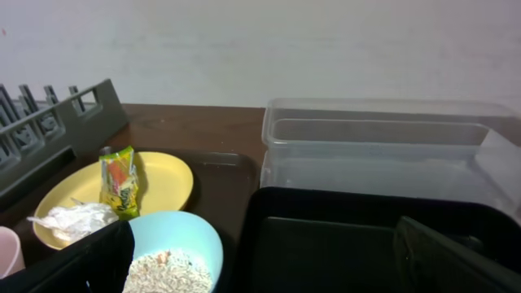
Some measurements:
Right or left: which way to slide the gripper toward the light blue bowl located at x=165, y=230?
Left.
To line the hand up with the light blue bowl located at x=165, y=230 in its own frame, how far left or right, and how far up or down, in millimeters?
Left by 97 millimetres and down by 124 millimetres.
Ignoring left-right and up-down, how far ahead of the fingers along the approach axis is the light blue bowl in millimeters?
141 millimetres.
